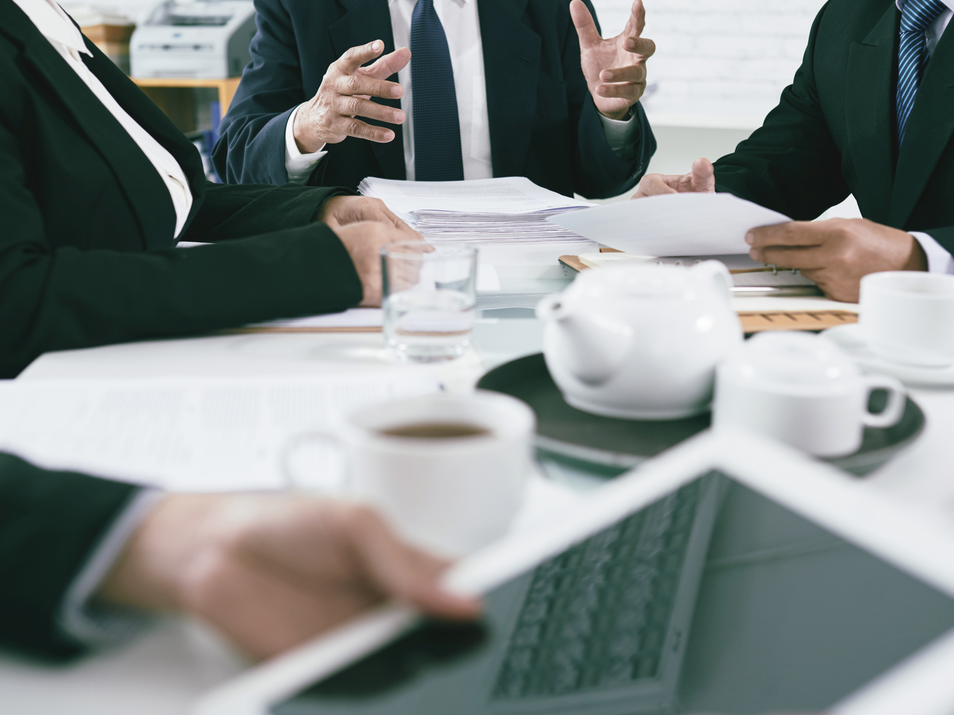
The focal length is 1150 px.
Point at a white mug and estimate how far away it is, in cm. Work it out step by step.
Position in the image: (436, 467)
Opposite edges: (283, 456), (529, 472)
Apparent size = sqrt((529 - 283)**2 + (472 - 456)**2) = 247 px
Actual size ~ 11.3 cm
Distance from the camera = focal length * actual size / apparent size = 1150 * 11.3 / 247 = 52.6 cm
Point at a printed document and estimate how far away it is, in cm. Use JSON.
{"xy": [164, 422], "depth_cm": 70.3}
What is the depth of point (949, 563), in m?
0.446
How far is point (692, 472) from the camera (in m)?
0.522
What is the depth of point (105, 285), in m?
0.874
